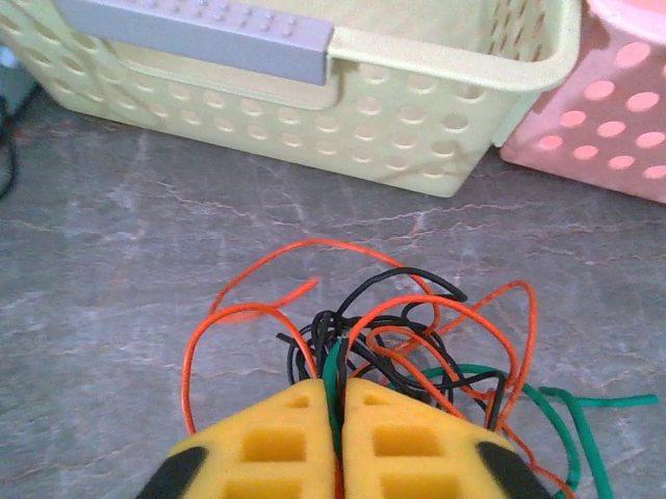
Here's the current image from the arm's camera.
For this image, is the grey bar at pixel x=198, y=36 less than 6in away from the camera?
Yes
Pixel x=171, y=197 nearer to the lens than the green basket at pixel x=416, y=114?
No
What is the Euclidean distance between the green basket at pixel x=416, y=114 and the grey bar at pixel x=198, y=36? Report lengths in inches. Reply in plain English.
Estimated: 2.7in.
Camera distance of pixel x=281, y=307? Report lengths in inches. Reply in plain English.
6.5in from the camera.
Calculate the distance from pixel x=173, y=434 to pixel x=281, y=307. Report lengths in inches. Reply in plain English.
Around 2.3in, point to point.
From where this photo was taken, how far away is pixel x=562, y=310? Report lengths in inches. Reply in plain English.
Looks like 6.6in.
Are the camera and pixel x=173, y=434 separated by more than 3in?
Yes
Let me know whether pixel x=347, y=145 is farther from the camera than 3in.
Yes
